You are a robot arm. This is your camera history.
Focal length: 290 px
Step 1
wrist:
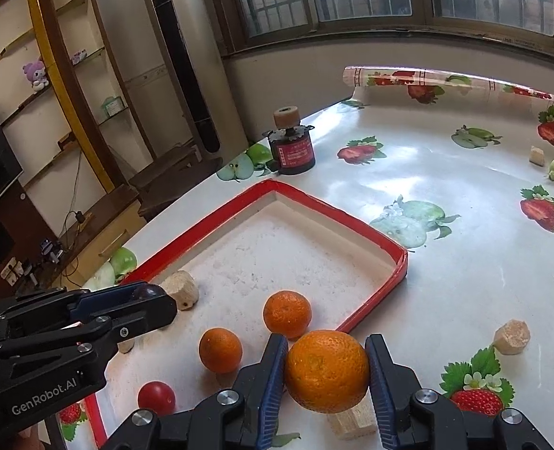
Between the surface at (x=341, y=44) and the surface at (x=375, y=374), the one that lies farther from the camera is the surface at (x=341, y=44).
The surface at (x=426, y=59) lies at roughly 103.3 cm from the camera.
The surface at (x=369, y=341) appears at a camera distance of 10.6 cm.
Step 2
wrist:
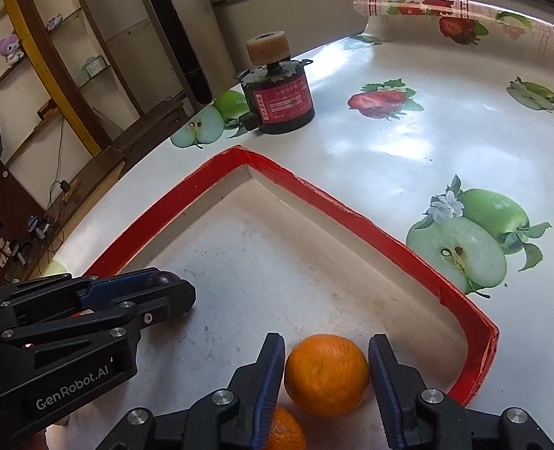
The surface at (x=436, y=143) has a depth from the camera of 19.8 cm.
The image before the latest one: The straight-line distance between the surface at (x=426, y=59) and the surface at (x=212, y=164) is 106.5 cm.
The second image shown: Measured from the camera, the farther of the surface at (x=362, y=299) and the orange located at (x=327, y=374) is the surface at (x=362, y=299).
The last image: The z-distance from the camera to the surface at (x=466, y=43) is 30.0 cm.
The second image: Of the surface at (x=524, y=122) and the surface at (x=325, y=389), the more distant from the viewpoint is the surface at (x=524, y=122).
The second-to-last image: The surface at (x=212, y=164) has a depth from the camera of 127.0 cm.
